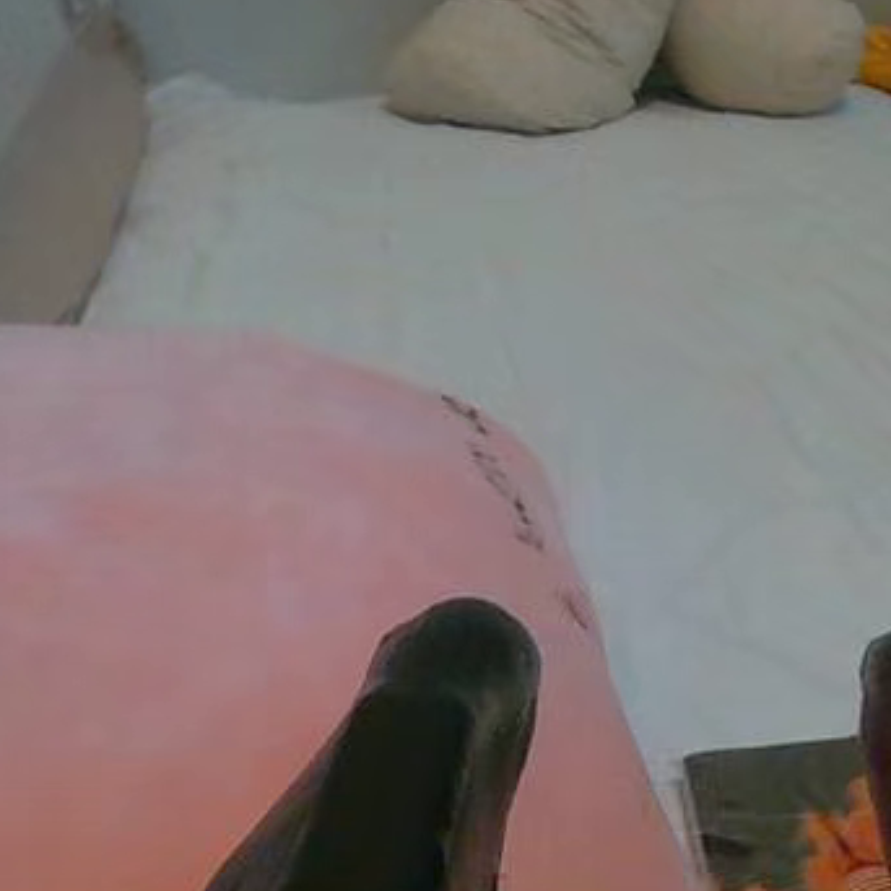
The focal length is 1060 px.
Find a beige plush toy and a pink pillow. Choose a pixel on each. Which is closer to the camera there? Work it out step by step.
Beige plush toy: pixel (544, 48), depth: about 92.7 cm
Pink pillow: pixel (89, 577), depth: about 17.1 cm
Depths: 17.1 < 92.7
Answer: pink pillow
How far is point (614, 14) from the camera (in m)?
0.954
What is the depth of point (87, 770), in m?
0.140
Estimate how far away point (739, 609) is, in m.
0.398
